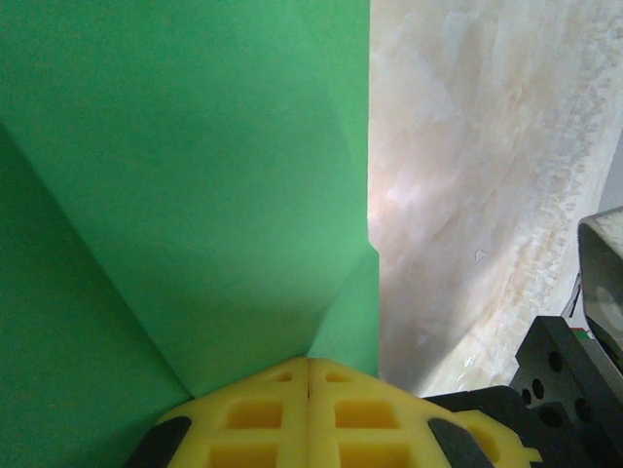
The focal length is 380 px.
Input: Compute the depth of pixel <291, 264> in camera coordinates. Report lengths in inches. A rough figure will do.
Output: 3 in
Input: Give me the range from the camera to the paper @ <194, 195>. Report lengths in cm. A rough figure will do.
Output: 6 cm
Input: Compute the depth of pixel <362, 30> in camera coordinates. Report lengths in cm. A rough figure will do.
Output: 8 cm
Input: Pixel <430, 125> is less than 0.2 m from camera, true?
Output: yes
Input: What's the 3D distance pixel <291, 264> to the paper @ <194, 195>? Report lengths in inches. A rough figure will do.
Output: 1 in
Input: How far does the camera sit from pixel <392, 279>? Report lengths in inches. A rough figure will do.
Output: 5 in
